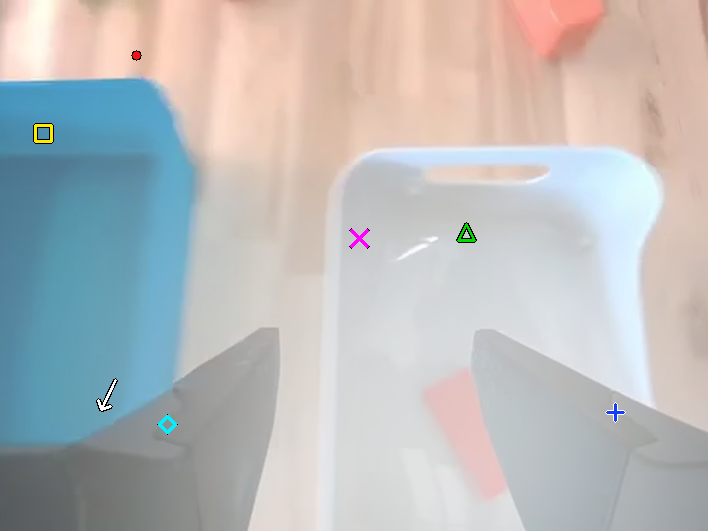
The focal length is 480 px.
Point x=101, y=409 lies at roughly 267 mm from the camera.
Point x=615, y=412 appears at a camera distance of 68 mm.
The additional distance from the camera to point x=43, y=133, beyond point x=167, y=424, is 221 mm.
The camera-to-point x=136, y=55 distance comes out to 321 mm.
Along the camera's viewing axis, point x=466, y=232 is 279 mm out.
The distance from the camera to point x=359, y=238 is 271 mm.
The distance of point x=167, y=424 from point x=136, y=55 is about 330 mm.
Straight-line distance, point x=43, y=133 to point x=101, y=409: 169 mm.
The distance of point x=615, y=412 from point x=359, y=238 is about 210 mm.
